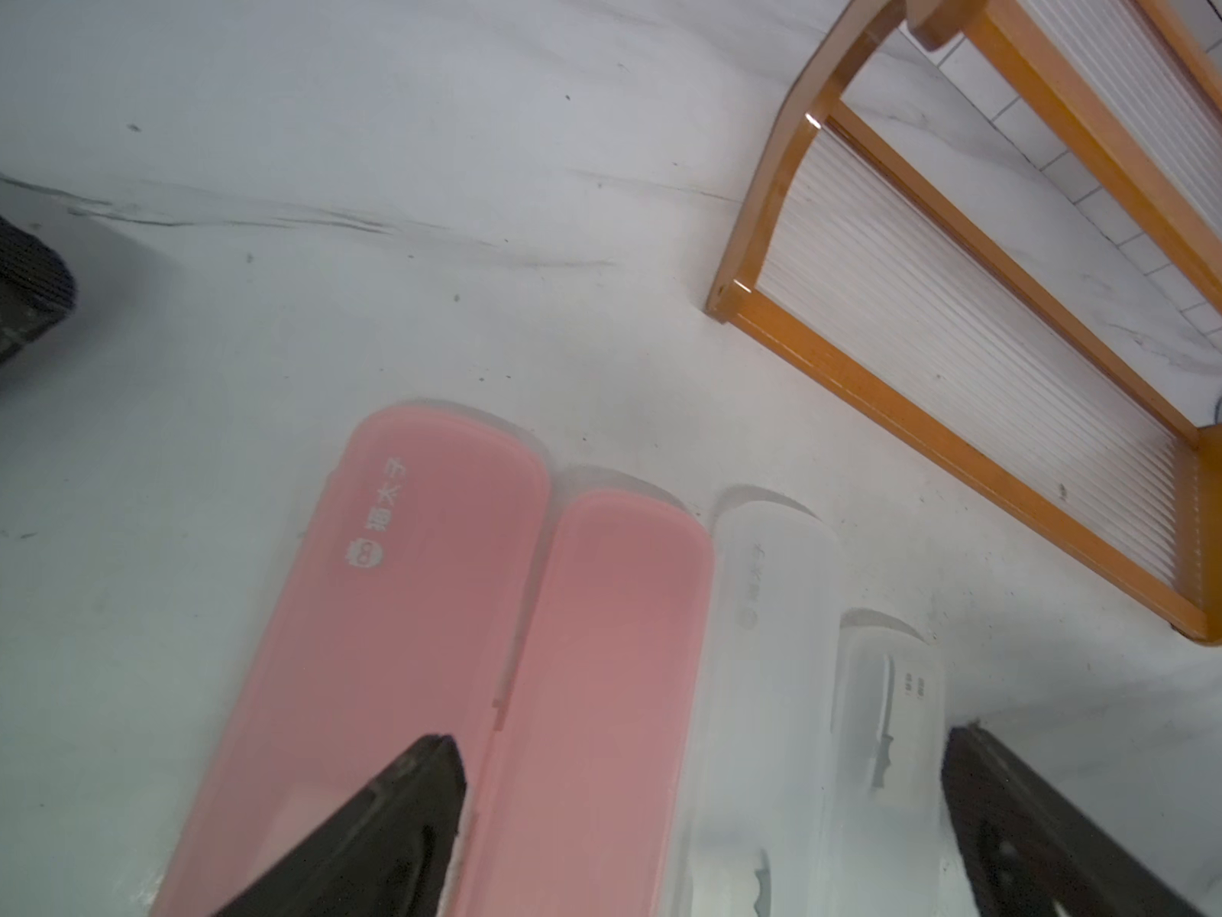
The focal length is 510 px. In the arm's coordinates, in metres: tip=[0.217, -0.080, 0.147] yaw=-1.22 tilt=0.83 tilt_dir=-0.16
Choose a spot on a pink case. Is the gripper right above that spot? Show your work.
Pink case: pixel (389, 632)
Spot straight below the gripper: (536, 666)
Error right in the picture ≈ -0.051 m
Error up in the picture ≈ 0.014 m
Picture right, in the arm's axes = (cos(yaw), sin(yaw)) = (cos(-1.22), sin(-1.22)) = (0.344, -0.939)
Picture up, in the arm's axes = (-sin(yaw), cos(yaw)) = (0.939, 0.344)
Move = error right × picture right + error up × picture up = -0.051 × (0.344, -0.939) + 0.014 × (0.939, 0.344) = (-0.004, 0.053) m
Goal = tip + move = (0.217, -0.080) + (-0.004, 0.053) = (0.213, -0.027) m
Distance to move = √((-0.004)² + 0.053²) = 0.053 m
Lined up (within 0.02 m)? 0.053 ≥ 0.02, so no
